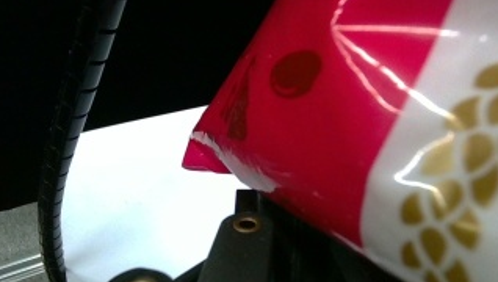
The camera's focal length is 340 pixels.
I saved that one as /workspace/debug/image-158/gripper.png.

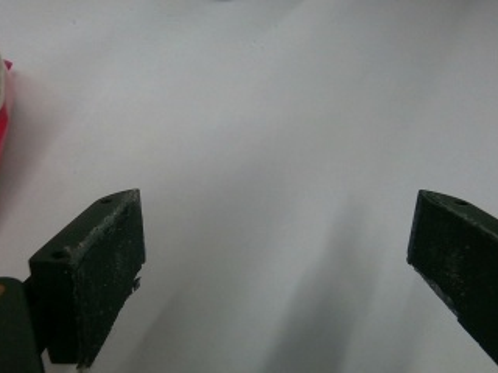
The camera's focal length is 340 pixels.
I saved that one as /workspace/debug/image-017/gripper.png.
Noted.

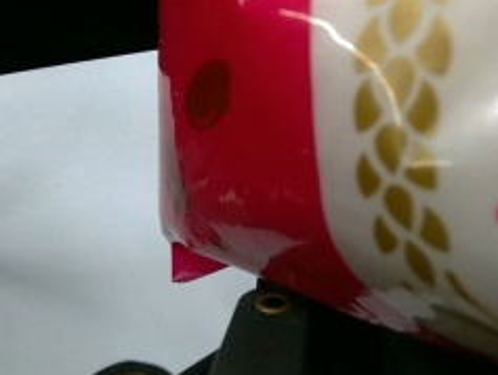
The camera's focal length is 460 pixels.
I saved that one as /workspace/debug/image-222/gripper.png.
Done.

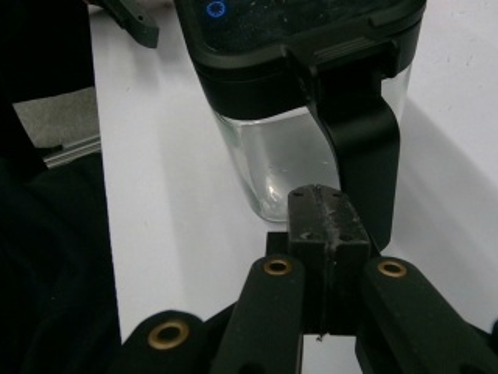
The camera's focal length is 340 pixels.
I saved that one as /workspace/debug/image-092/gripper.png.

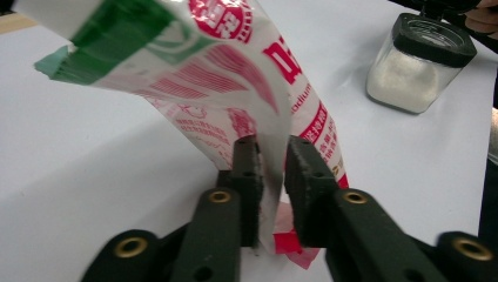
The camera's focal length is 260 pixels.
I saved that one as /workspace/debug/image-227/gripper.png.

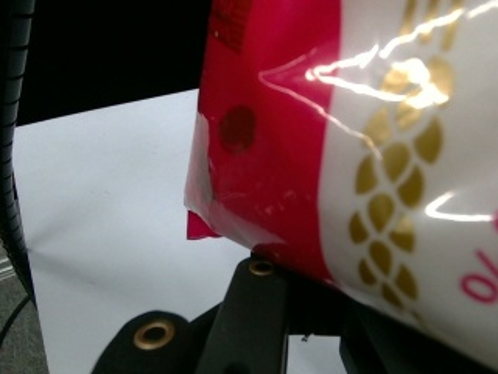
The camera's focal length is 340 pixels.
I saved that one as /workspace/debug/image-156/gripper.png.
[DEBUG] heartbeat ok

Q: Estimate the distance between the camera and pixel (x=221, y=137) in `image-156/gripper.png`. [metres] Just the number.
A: 0.075
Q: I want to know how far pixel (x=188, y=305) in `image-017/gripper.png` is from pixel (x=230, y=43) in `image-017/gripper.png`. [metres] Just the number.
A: 0.159
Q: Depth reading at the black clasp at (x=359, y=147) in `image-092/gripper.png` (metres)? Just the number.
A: 0.093
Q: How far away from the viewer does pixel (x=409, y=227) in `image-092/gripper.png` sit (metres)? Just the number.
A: 0.143
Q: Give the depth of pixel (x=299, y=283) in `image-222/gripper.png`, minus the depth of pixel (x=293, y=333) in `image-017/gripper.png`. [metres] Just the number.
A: -0.048
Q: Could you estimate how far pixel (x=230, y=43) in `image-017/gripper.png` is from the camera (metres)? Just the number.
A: 0.210
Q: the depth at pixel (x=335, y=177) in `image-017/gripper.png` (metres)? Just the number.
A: 0.158
